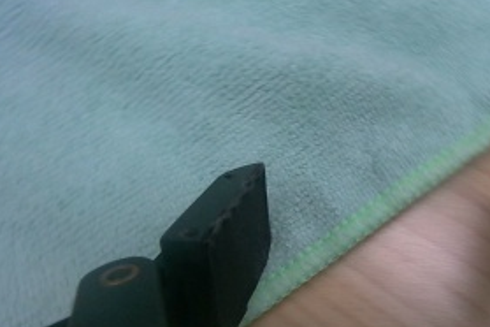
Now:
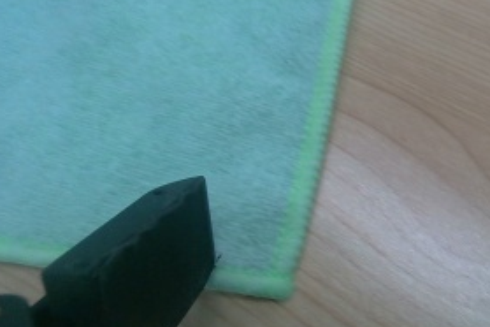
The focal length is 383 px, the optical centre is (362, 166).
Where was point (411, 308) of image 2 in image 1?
out of view
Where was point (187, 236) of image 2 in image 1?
on the gripper
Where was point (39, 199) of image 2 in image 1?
hidden
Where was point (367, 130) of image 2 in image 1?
out of view
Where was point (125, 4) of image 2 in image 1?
[282, 55]
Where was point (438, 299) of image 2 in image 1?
out of view
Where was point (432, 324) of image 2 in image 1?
out of view
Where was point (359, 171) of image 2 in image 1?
out of view
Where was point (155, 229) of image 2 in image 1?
on the gripper
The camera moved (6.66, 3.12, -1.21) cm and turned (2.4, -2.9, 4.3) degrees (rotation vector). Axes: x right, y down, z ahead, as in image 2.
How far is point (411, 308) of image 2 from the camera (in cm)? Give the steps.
Match in image 1: out of view, so can't triangulate
Depth by eye ≈ 9.9 cm
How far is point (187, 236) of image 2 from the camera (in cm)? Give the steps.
Match in image 1: it moves with the camera, so can't triangulate
Depth by eye ≈ 7.4 cm
